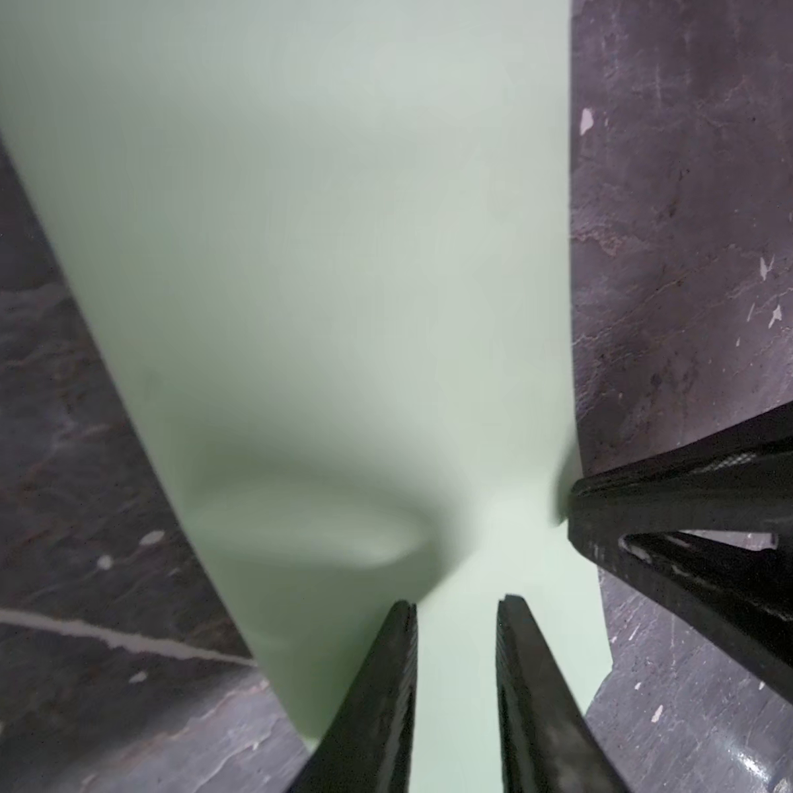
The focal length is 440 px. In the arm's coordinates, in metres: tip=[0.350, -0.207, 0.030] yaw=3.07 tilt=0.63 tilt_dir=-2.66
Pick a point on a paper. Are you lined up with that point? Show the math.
Paper: pixel (305, 275)
Where the gripper would land, going straight down: (418, 591)
Gap right in the image ≈ -0.024 m
Gap up in the image ≈ 0.069 m
Image right, in the arm's axes = (cos(yaw), sin(yaw)) = (cos(3.07), sin(3.07)) = (-0.997, 0.072)
Image up, in the arm's axes = (-sin(yaw), cos(yaw)) = (-0.072, -0.997)
Move = gap right * image right + gap up * image up = -0.024 * (-0.997, 0.072) + 0.069 * (-0.072, -0.997) = (0.019, -0.071) m
Target = tip + move = (0.350, -0.207) + (0.019, -0.071) = (0.369, -0.278) m
Length of the move = sqrt(0.019^2 + (-0.071)^2) = 0.073 m
Lined up (within 0.02 m)? 0.073 >= 0.02, so no
